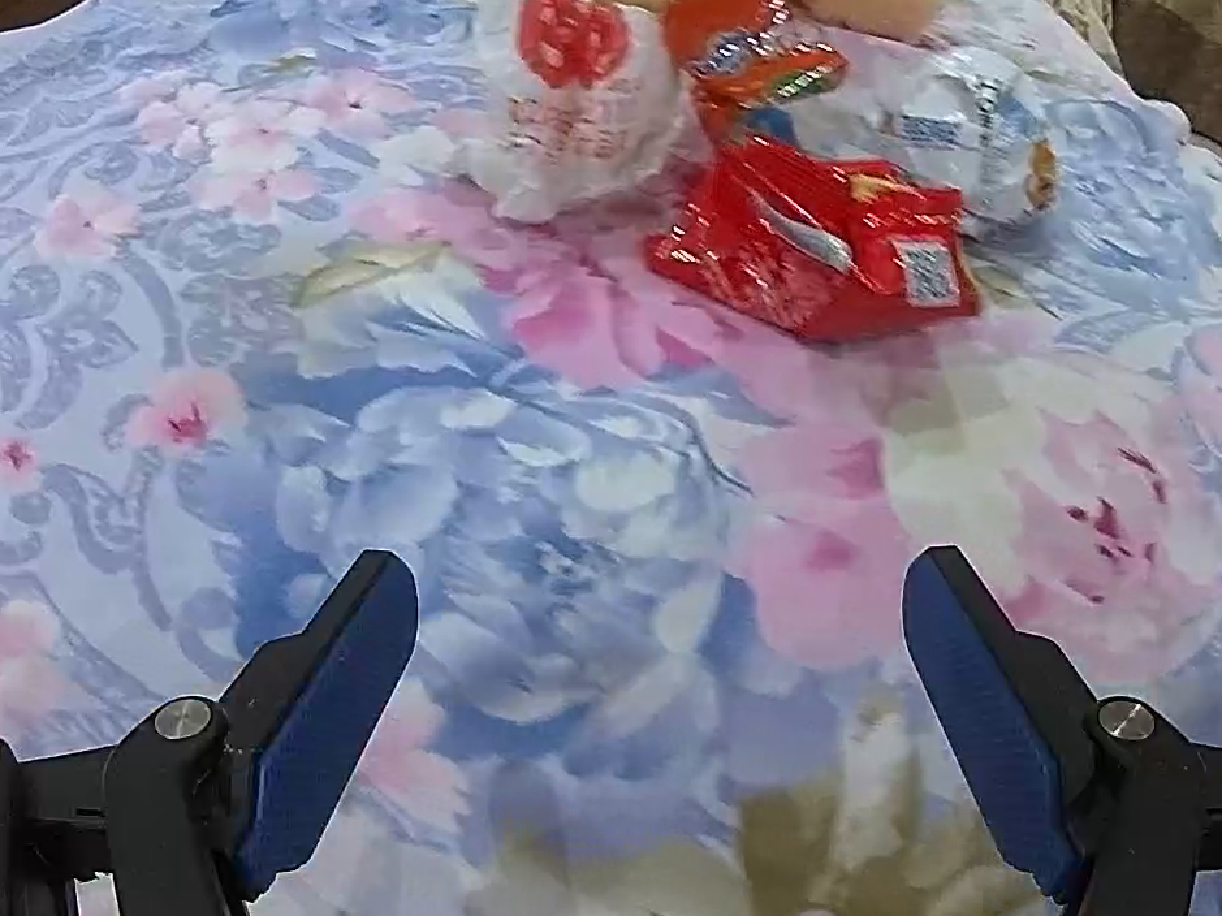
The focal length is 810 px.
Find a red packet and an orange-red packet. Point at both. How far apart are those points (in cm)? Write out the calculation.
Red packet: at (816, 247), depth ≈ 19.4 cm
Orange-red packet: at (754, 47), depth ≈ 25.2 cm
Gap in the image plane ≈ 7.6 cm
Depth gap = 25.2 − 19.4 = 5.8 cm
Straight-line distance = √(gap in the image plane² + depth gap²) = √(7.6² + 5.8²) = 9.6 cm
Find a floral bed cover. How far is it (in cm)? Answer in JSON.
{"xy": [558, 483], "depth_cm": 18.0}
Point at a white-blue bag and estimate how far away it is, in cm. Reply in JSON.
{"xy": [977, 128], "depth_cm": 24.3}
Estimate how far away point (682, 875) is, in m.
0.124
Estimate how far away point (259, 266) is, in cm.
21.5
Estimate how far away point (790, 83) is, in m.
0.250
